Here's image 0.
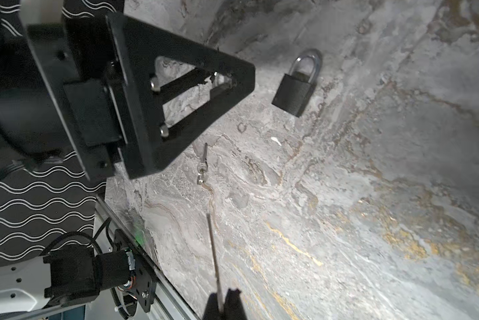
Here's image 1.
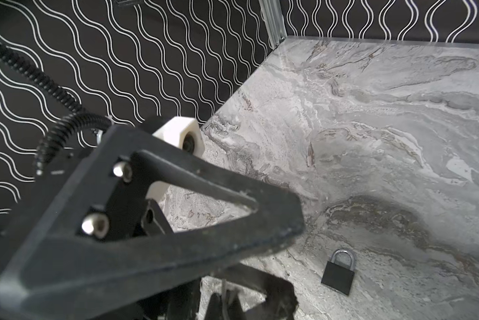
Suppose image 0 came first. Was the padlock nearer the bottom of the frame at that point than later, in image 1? no
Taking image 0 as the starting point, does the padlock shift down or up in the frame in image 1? down
